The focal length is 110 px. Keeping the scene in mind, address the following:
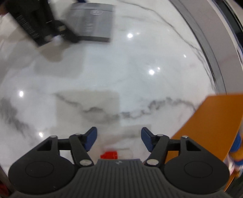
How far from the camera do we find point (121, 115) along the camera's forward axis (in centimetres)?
16.8

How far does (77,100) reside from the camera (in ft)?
0.50

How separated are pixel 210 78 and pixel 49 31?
344 mm

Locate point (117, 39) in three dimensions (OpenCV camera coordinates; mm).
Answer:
(-3, -103, 167)

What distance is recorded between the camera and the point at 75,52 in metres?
0.15

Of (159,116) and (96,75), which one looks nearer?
(96,75)

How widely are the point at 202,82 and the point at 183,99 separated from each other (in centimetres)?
8.3

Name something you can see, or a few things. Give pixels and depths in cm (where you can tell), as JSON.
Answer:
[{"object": "notebook", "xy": [94, 20], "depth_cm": 14.0}, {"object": "red cap", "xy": [109, 154], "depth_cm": 15.3}, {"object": "orange container", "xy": [212, 121]}]

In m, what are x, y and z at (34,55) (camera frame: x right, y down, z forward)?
(-0.138, -0.077, 0.136)

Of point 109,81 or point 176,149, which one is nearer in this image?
point 176,149

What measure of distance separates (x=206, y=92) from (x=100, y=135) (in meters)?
0.26

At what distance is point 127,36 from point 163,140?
0.17 m

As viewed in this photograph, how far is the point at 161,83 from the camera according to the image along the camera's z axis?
0.18 m

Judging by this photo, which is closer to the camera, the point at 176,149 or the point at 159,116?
the point at 176,149

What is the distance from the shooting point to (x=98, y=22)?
0.466ft

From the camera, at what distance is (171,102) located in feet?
0.62

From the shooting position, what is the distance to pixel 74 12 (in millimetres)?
132

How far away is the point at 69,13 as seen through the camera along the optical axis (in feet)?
0.44
